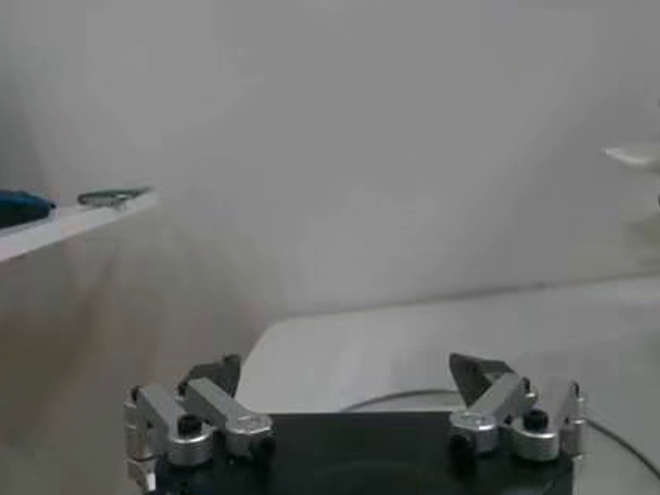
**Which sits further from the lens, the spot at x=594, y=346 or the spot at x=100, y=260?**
the spot at x=100, y=260

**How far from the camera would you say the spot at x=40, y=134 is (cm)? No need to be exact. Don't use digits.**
seventy-four centimetres

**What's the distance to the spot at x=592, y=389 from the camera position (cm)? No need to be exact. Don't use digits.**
forty-three centimetres

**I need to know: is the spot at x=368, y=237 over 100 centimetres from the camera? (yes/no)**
no

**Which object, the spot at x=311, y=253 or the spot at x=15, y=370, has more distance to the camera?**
the spot at x=15, y=370

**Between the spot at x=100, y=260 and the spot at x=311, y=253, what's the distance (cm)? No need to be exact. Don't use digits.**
thirty-two centimetres

